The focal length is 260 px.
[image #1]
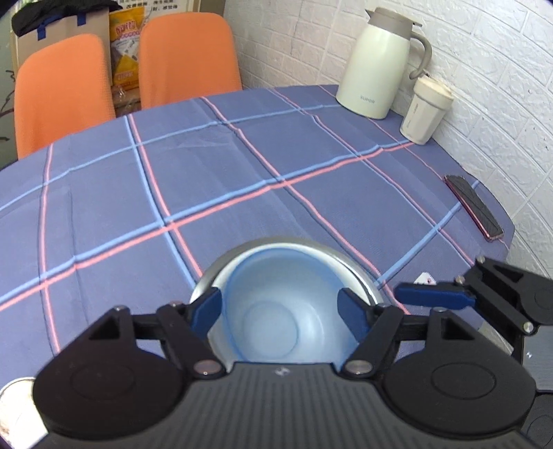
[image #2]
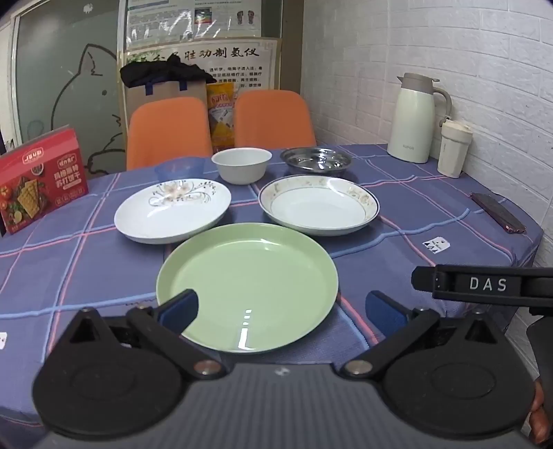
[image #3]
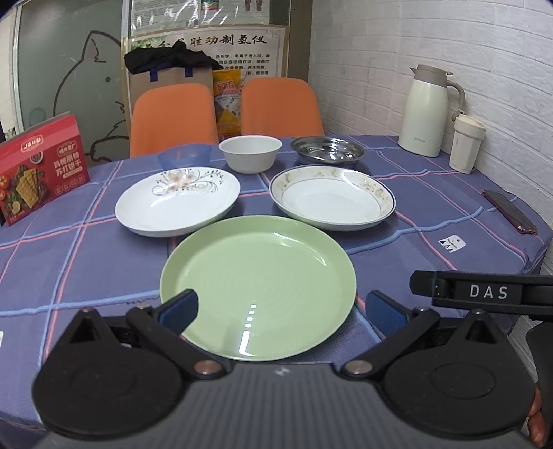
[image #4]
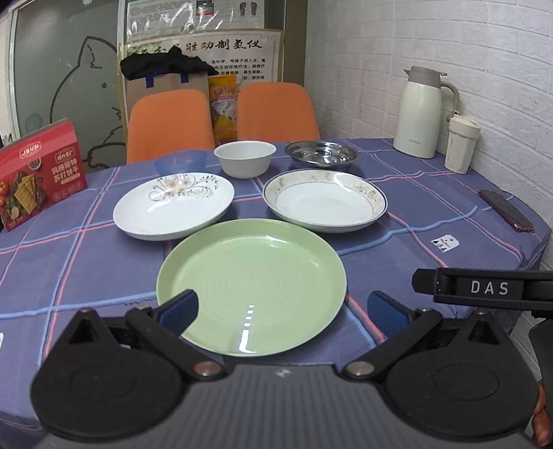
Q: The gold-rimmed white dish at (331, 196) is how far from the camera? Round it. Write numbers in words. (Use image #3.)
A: thirty-eight centimetres
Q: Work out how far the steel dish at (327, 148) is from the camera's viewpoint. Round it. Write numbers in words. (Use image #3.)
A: forty-nine centimetres
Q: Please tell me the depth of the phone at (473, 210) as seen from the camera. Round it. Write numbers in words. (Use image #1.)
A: thirty-seven centimetres
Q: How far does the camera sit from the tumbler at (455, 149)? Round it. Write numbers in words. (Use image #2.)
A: fifty-three centimetres
